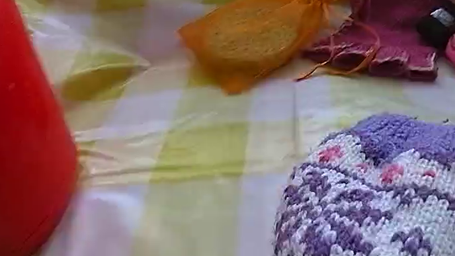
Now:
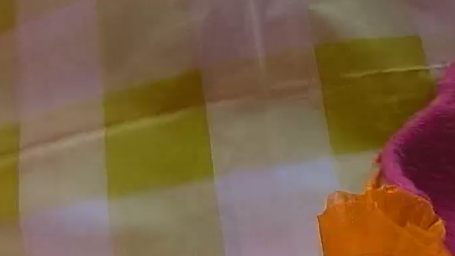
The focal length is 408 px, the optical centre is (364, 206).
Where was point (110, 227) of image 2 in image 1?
[200, 14]
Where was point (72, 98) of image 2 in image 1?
out of view
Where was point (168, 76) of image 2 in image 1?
out of view
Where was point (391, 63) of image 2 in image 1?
out of view
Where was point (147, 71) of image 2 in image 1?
out of view
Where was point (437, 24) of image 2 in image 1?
out of view
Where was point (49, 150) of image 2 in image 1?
out of view
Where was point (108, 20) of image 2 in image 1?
out of view
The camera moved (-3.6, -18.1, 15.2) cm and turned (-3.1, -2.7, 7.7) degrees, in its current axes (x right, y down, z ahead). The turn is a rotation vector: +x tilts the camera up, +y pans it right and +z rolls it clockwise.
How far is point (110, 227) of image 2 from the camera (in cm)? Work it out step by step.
In image 1: (200, 14)
Lens distortion: too large to triangulate
Depth ≈ 16.6 cm
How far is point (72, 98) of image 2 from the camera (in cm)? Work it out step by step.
In image 1: out of view, so can't triangulate
Depth ≈ 16.7 cm
